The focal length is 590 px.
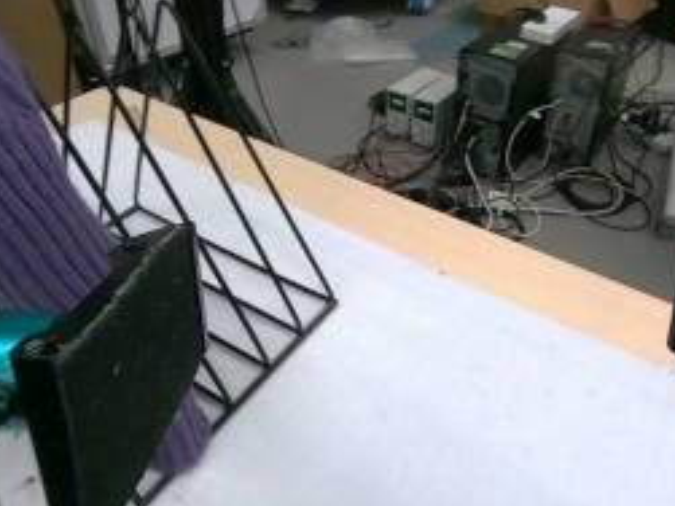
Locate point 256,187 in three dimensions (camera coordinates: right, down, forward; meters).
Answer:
(-0.067, -0.057, 0.502)

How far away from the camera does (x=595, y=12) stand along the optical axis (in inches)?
85.74

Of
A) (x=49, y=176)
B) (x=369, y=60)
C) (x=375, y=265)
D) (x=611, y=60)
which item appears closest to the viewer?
(x=49, y=176)

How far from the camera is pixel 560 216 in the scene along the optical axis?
151.6cm

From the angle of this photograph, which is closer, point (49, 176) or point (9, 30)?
point (49, 176)

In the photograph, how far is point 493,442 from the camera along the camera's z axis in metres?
0.301

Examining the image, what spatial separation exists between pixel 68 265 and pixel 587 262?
1.362 m

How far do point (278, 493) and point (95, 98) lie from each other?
1.718 ft

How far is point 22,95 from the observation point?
0.202 metres

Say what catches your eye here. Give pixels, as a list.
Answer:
- black wire rack (211, 216)

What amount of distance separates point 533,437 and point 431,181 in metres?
1.368

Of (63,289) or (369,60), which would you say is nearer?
(63,289)

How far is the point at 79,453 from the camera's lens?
0.068 metres

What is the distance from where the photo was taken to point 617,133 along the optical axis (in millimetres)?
1815

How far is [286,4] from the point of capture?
9.323 ft

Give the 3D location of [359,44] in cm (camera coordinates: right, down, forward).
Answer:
(9.3, -87.0, 240.2)

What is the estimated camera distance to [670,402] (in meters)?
0.314

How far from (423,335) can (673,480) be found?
0.493ft
